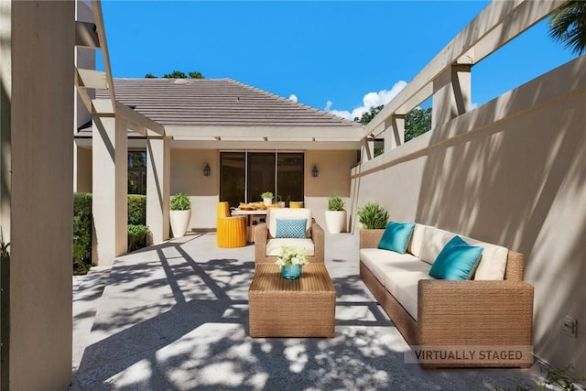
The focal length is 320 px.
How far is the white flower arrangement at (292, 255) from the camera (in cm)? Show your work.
Opposite edges: (277, 257), (308, 255)
Actual span ≈ 34.7 cm
Apparent span = √((308 - 277)² + (257 - 255)²) = 31 px
Depth = focal length · actual span / apparent span = 320 · 34.7 / 31 = 358.2 cm
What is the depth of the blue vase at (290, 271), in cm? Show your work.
Opposite edges: (281, 271), (301, 271)
Actual span ≈ 23.2 cm
Apparent span = 301 - 281 = 20 px
Depth = focal length · actual span / apparent span = 320 · 23.2 / 20 = 371.2 cm
